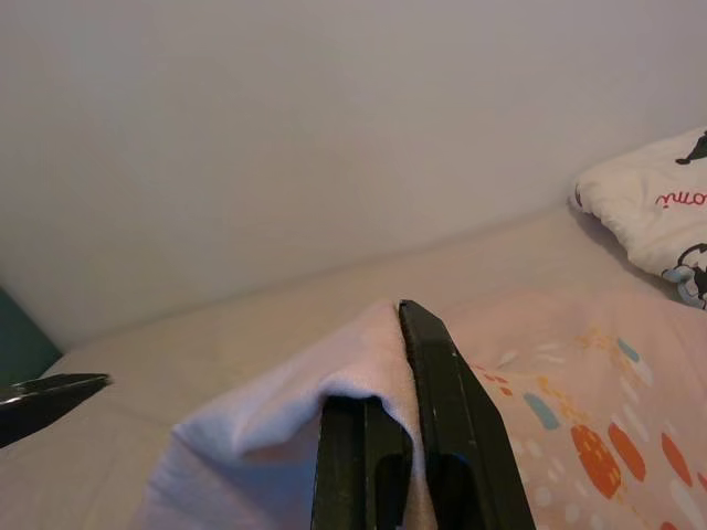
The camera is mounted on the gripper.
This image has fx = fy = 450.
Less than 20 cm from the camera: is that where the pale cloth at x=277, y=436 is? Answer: Yes.
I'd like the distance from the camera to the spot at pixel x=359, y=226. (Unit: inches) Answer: 37.1 in.
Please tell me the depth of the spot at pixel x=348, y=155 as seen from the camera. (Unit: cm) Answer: 86.9 cm.
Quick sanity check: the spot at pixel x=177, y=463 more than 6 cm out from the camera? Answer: Yes.
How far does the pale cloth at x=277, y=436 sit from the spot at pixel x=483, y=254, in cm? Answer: 82.6 cm.
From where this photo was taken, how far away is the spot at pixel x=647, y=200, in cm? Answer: 71.3 cm.
